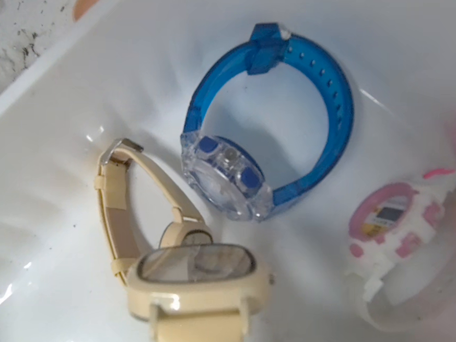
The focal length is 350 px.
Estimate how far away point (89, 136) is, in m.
0.142
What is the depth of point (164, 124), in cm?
16.6
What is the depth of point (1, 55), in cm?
19.3
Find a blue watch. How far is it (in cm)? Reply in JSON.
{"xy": [222, 170], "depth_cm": 12.1}
